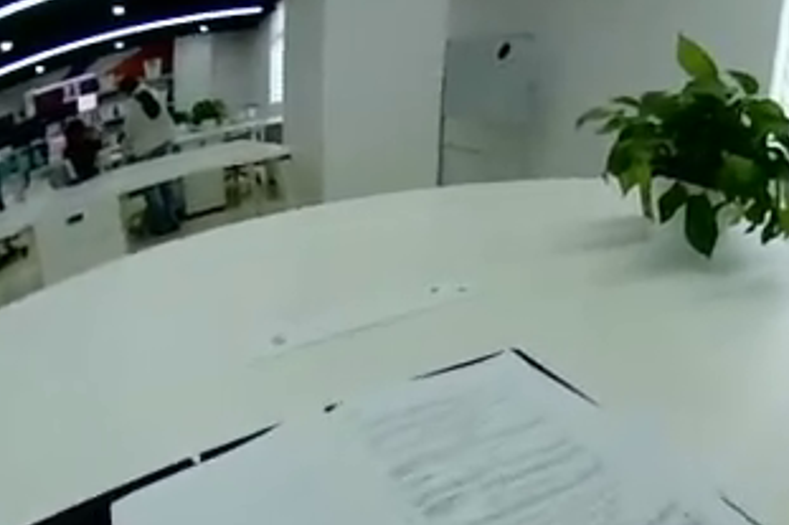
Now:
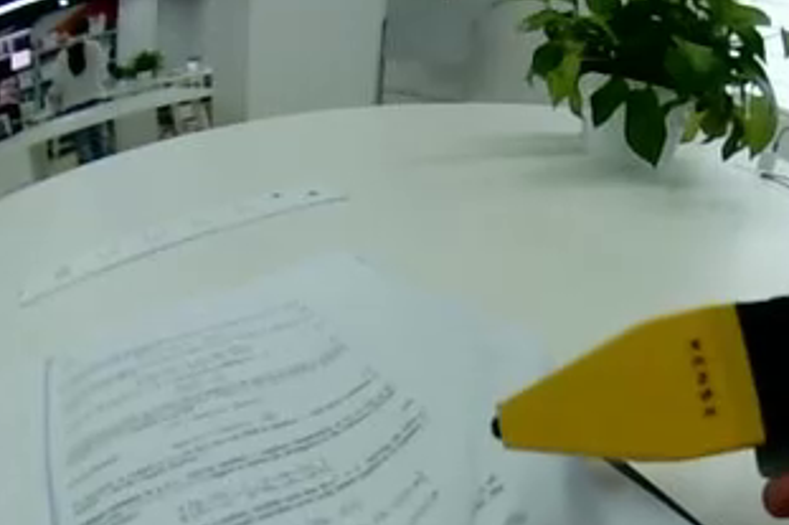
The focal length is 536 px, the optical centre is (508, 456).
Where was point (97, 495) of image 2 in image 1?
[427, 495]
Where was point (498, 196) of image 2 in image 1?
[599, 294]
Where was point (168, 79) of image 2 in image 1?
[232, 128]
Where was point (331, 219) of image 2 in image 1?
[489, 315]
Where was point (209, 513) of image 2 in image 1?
[504, 502]
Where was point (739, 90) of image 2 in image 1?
[775, 184]
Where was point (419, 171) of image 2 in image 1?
[534, 268]
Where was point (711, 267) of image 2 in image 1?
[753, 349]
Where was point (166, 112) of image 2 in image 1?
[231, 163]
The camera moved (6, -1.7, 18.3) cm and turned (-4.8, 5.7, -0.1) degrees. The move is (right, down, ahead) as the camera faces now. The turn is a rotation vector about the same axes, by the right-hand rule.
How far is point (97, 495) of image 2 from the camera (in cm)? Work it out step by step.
Match in image 1: (427, 495)
Lens distortion: too large to triangulate
Depth by eye ≈ 14.9 cm
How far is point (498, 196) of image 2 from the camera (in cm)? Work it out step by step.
Match in image 1: (599, 294)
Lens distortion: too large to triangulate
Depth by eye ≈ 45.6 cm
